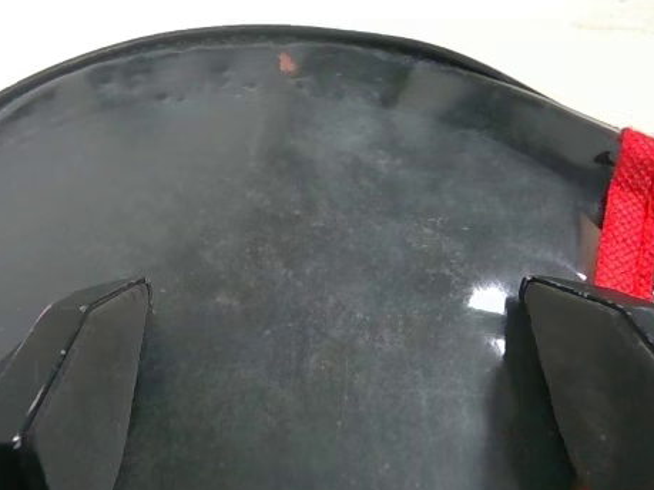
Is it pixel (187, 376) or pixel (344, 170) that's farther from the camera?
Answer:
pixel (344, 170)
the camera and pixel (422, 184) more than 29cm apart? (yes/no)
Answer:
no
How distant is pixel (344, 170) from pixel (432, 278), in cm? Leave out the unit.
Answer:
3.3
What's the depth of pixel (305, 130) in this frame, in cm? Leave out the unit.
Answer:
13.3
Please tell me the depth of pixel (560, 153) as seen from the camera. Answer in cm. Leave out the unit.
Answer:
12.6
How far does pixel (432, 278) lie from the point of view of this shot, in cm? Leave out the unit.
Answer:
11.3
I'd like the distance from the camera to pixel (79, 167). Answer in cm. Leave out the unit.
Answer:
12.3
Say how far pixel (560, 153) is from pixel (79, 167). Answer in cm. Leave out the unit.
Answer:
10.7
